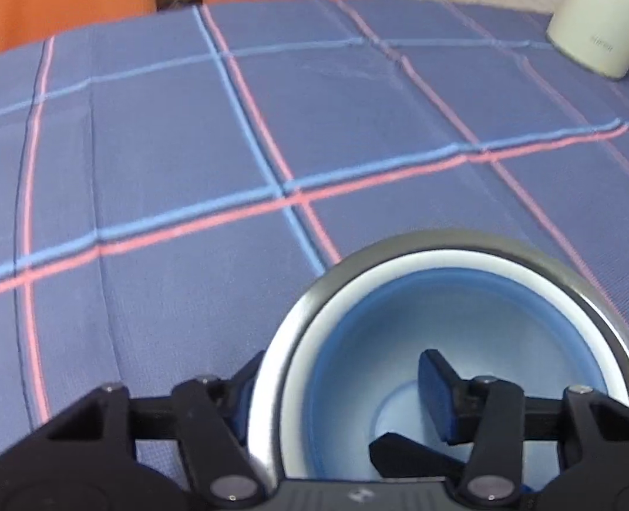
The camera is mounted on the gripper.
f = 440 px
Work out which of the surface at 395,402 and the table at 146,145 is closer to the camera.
The surface at 395,402.
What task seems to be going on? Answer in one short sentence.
The gripper seems to be reaching for or handling a round container on a table.
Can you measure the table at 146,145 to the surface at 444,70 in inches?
10.4 inches.
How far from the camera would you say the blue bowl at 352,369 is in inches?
5.3 inches.
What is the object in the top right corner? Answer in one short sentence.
It is a pale, cream-coloured object with a rounded base, only partly in view.
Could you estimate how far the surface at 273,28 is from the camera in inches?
14.3 inches.
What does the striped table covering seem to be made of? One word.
Fabric
